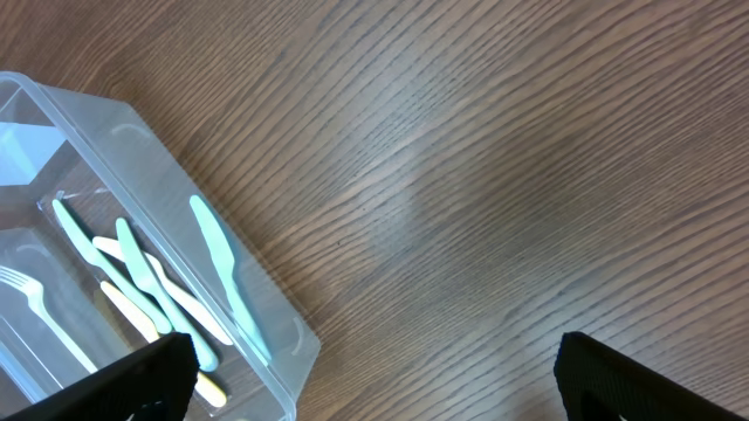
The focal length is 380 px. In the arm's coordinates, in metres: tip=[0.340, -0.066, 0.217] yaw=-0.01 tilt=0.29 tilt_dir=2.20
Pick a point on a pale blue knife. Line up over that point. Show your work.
Pale blue knife: pixel (222, 256)
Where the gripper would land: (419, 198)
Offset right in the picture ~ -0.174 m
Offset up in the picture ~ -0.058 m
Picture right, in the arm's axes = (cos(yaw), sin(yaw)) = (cos(-0.01), sin(-0.01)) = (1.000, -0.010)
Picture up, in the arm's axes = (-sin(yaw), cos(yaw)) = (0.010, 1.000)
Move = offset right * picture right + offset up * picture up = -0.174 * (1.000, -0.010) + (-0.058) * (0.010, 1.000) = (-0.175, -0.056) m
Goal = tip + move = (0.340, -0.066) + (-0.175, -0.056) = (0.165, -0.122) m
Distance to move = sqrt((-0.175)**2 + (-0.056)**2) = 0.184 m
Lined up to begin with (within 0.02 m)? 0.184 >= 0.02, so no
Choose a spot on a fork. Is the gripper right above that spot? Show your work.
Fork: pixel (29, 282)
Where the gripper would land: (419, 198)
Offset right in the picture ~ -0.383 m
Offset up in the picture ~ -0.095 m
Picture right, in the arm's axes = (cos(yaw), sin(yaw)) = (cos(-0.01), sin(-0.01)) = (1.000, -0.010)
Picture up, in the arm's axes = (-sin(yaw), cos(yaw)) = (0.010, 1.000)
Move = offset right * picture right + offset up * picture up = -0.383 * (1.000, -0.010) + (-0.095) * (0.010, 1.000) = (-0.384, -0.091) m
Goal = tip + move = (0.340, -0.066) + (-0.384, -0.091) = (-0.044, -0.157) m
Distance to move = sqrt((-0.384)**2 + (-0.091)**2) = 0.395 m
Lined up (within 0.02 m)? 0.395 >= 0.02, so no
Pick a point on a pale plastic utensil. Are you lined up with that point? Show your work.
Pale plastic utensil: pixel (108, 244)
Where the gripper would land: (419, 198)
Offset right in the picture ~ -0.305 m
Offset up in the picture ~ -0.057 m
Picture right, in the arm's axes = (cos(yaw), sin(yaw)) = (cos(-0.01), sin(-0.01)) = (1.000, -0.010)
Picture up, in the arm's axes = (-sin(yaw), cos(yaw)) = (0.010, 1.000)
Move = offset right * picture right + offset up * picture up = -0.305 * (1.000, -0.010) + (-0.057) * (0.010, 1.000) = (-0.306, -0.054) m
Goal = tip + move = (0.340, -0.066) + (-0.306, -0.054) = (0.034, -0.120) m
Distance to move = sqrt((-0.306)**2 + (-0.054)**2) = 0.311 m
Lined up (within 0.02 m)? 0.311 >= 0.02, so no
